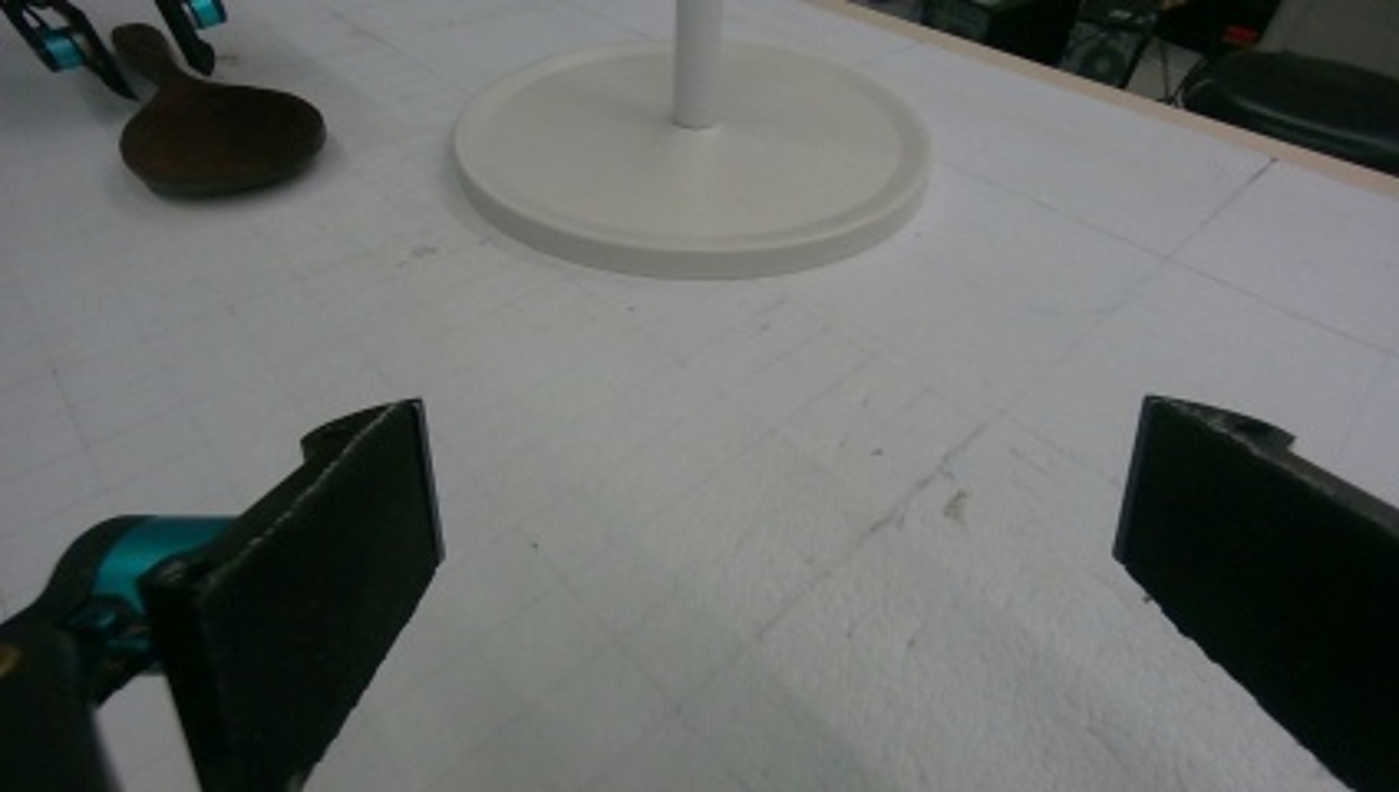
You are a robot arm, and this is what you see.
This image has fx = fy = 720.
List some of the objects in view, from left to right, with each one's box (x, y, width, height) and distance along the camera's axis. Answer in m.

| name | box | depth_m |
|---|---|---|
| white round stand | [455, 43, 475, 234] | 0.296 |
| black chair | [1178, 50, 221, 125] | 0.929 |

